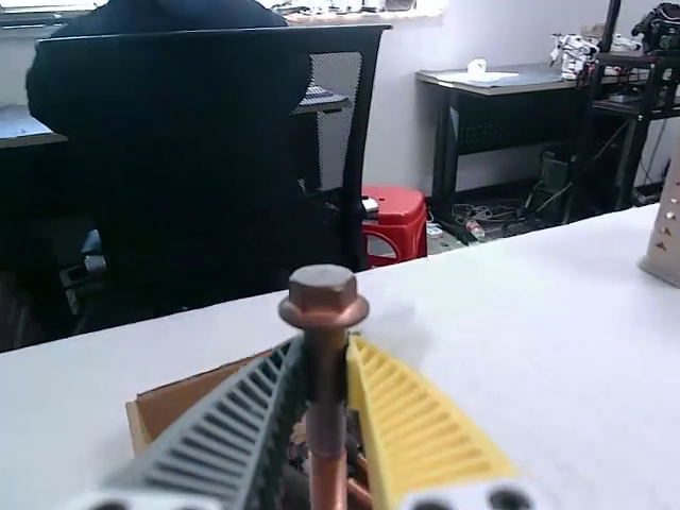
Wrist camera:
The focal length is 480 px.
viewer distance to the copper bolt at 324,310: 11.4 centimeters
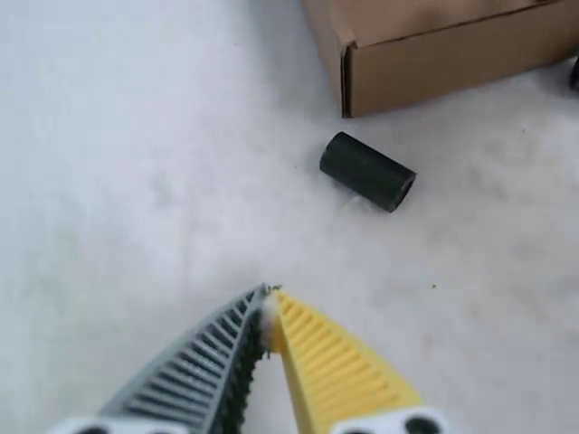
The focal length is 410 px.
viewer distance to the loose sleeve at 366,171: 16.3 centimeters
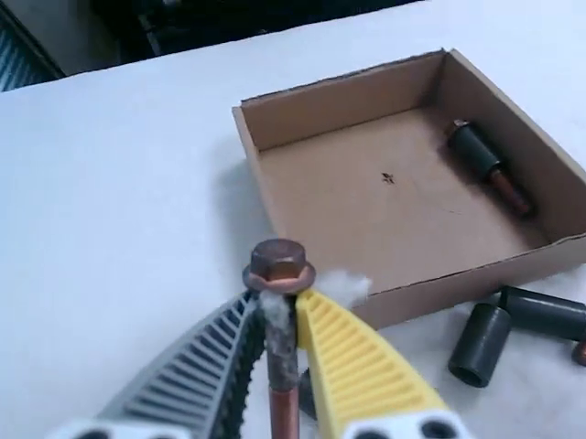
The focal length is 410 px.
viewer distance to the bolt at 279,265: 11.7 centimeters
